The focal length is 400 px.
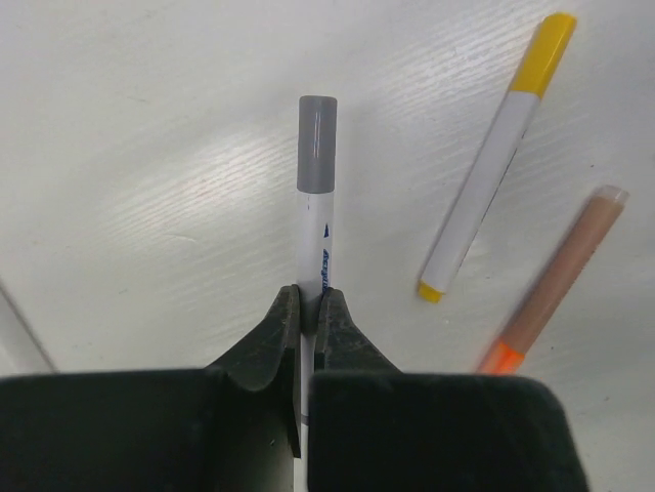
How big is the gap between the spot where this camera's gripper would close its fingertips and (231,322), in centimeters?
6.0

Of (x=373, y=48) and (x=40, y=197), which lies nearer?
(x=373, y=48)

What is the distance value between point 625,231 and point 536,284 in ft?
0.140

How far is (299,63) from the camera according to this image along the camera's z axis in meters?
0.163

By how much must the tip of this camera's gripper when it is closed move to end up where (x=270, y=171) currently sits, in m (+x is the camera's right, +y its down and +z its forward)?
(-0.020, -0.051, 0.024)

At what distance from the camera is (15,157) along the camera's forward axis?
0.177 metres

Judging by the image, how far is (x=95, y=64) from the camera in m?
0.167

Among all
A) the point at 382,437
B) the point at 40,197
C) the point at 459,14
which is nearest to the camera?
the point at 382,437

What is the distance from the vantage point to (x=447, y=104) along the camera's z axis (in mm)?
163

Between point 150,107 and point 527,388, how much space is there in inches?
7.11

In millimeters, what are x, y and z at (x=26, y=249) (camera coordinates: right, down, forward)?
(-143, -1, 187)

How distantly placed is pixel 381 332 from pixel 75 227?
0.491ft

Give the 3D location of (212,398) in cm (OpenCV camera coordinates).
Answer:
(-1.1, 1.3, 3.6)

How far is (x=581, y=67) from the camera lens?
157 millimetres

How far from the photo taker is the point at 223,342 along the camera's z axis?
19.2 cm

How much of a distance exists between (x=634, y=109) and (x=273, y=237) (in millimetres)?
158

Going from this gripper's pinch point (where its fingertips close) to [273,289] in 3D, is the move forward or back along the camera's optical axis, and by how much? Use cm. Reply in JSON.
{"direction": "forward", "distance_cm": 3.5}

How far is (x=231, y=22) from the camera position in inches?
6.33

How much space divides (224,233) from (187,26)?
8.6 cm

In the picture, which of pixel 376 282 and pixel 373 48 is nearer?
pixel 373 48

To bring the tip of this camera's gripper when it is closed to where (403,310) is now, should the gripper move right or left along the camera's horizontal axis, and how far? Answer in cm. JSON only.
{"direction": "right", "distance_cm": 3.9}

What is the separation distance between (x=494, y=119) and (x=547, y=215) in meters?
0.047

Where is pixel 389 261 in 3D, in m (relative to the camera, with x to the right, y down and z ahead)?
(0.026, 0.004, 0.179)

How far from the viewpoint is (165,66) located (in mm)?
166

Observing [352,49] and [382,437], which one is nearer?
[382,437]

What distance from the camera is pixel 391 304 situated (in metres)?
0.183

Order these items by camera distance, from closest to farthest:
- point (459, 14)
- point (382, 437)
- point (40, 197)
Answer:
1. point (382, 437)
2. point (459, 14)
3. point (40, 197)
